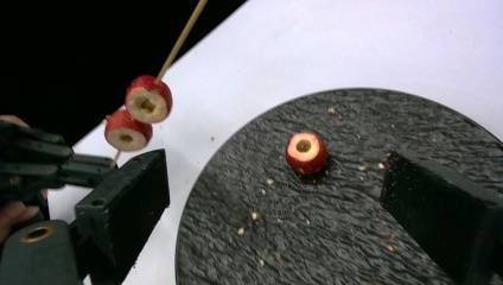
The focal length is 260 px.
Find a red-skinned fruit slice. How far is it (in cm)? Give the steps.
Position in the image: (148, 100)
Endpoints: (148, 75), (148, 121)
Span in pixels = 121 - 75 = 46 px
Physical span: about 3.0 cm
Depth = focal length * physical span / span in pixels = 260 * 3.0 / 46 = 17.0 cm
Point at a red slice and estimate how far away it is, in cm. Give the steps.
Position in the image: (128, 133)
Endpoints: (107, 121), (146, 144)
Span in pixels = sqrt((146 - 107)^2 + (144 - 121)^2) = 45 px
Physical span: about 3.0 cm
Depth = focal length * physical span / span in pixels = 260 * 3.0 / 45 = 17.3 cm
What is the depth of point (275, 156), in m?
0.213
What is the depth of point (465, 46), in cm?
21.5
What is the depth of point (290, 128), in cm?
22.1
